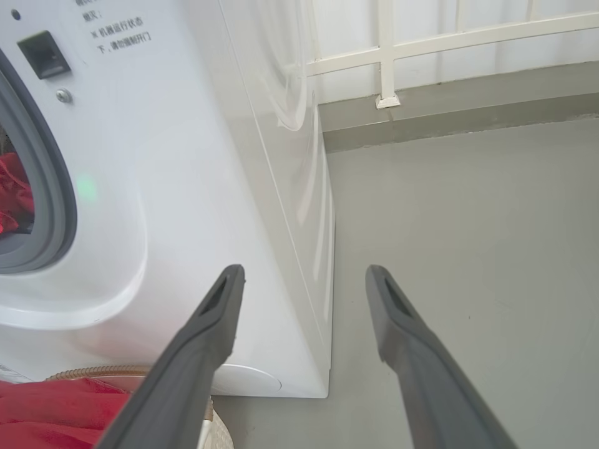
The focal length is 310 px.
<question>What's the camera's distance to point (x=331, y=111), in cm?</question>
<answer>About 117.2 centimeters.</answer>
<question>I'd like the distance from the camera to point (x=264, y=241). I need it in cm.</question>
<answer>About 22.7 centimeters.</answer>
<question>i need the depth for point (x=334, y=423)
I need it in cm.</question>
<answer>About 40.9 centimeters.</answer>
